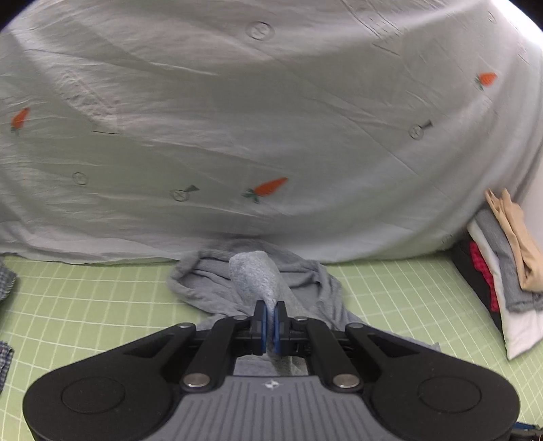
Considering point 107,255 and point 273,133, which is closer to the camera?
point 273,133

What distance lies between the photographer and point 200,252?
422 mm

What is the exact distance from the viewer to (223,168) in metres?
0.355

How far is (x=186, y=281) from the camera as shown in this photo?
0.407 m

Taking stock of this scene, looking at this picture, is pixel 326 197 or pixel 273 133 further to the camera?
pixel 326 197

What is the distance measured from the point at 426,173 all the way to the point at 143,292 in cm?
54.3

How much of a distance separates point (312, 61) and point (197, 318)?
395 millimetres

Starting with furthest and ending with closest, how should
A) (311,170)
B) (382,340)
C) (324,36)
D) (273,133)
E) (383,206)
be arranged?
(383,206) → (311,170) → (273,133) → (324,36) → (382,340)

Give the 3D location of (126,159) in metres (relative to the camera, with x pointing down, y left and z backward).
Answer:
(-0.132, 0.220, -0.324)

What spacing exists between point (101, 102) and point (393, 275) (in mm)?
615

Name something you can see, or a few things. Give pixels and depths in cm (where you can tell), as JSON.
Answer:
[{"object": "green checked sheet", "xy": [85, 305], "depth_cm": 33.0}, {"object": "grey hoodie", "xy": [253, 276]}, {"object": "carrot-print cloth", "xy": [272, 136], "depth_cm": 33.0}]

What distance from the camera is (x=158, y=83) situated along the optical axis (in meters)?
0.252

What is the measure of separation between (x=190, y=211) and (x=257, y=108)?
20.6cm

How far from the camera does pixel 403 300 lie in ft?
1.441

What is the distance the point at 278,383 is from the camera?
0.199 ft

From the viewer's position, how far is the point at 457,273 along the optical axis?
0.535m

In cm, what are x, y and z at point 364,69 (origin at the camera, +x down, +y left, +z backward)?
(-24.3, -12.8, -26.7)

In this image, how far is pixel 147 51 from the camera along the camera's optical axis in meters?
0.217
